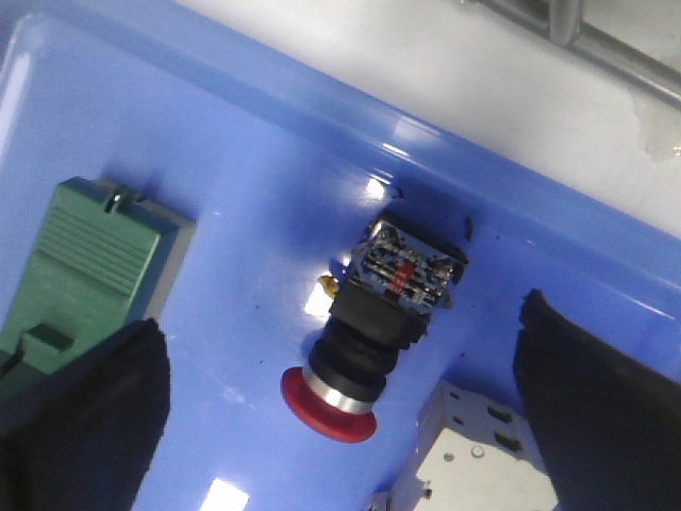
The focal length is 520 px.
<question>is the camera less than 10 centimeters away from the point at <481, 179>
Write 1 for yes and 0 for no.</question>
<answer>0</answer>
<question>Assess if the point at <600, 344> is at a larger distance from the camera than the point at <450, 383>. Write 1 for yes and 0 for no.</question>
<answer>0</answer>
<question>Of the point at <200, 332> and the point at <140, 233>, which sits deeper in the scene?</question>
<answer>The point at <200, 332></answer>
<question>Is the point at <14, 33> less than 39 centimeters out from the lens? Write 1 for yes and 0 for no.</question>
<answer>1</answer>
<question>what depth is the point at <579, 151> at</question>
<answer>19.1 centimeters</answer>
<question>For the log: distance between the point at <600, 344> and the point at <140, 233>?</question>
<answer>15.4 centimeters</answer>
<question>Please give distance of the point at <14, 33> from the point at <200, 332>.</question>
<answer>14.4 centimeters</answer>
